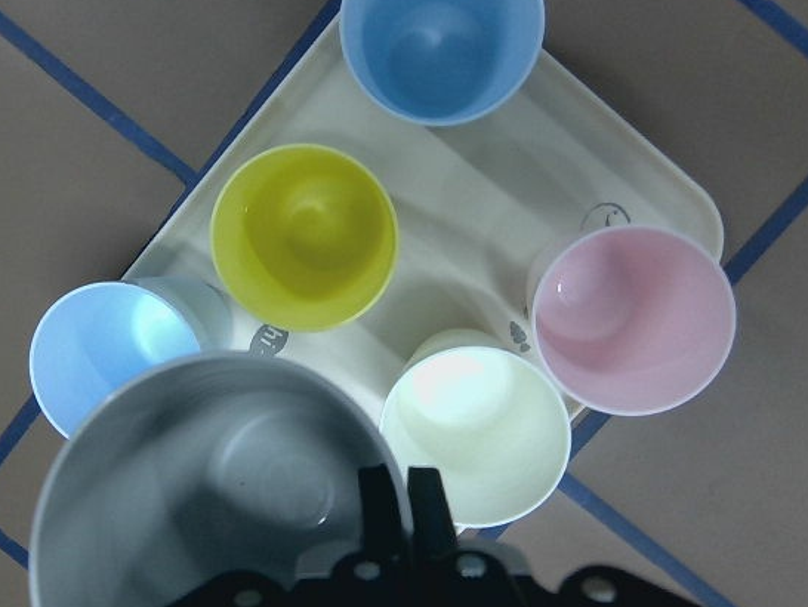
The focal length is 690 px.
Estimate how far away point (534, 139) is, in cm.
33.4
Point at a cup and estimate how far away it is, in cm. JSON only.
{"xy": [441, 21], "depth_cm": 31.3}
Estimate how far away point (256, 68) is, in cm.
34.7
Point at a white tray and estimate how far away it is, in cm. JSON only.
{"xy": [484, 191], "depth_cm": 34.1}
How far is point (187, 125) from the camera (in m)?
0.355
